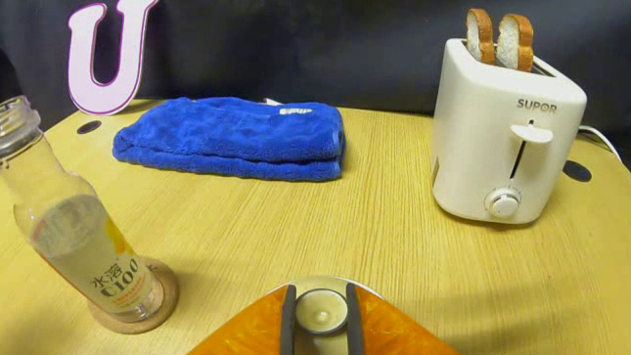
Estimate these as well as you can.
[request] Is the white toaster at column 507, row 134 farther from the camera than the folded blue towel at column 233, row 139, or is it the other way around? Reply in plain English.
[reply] Comparing the white toaster at column 507, row 134 with the folded blue towel at column 233, row 139, the object at greater depth is the folded blue towel.
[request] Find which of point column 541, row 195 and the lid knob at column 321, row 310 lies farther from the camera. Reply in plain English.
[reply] Between point column 541, row 195 and the lid knob at column 321, row 310, the more distant from the lens is point column 541, row 195.
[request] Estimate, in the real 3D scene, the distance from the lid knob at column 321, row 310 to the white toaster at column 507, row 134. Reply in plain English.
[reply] As the crow flies, the lid knob at column 321, row 310 to the white toaster at column 507, row 134 is 21.1 cm.
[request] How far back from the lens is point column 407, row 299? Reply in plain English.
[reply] Looking through the camera, point column 407, row 299 is about 23.0 cm away.
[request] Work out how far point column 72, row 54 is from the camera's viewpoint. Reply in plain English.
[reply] By my estimate, point column 72, row 54 is 49.0 cm from the camera.
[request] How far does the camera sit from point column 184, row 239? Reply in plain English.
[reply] Point column 184, row 239 has a depth from the camera of 29.5 cm.
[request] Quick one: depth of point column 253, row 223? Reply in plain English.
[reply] The camera depth at point column 253, row 223 is 31.5 cm.
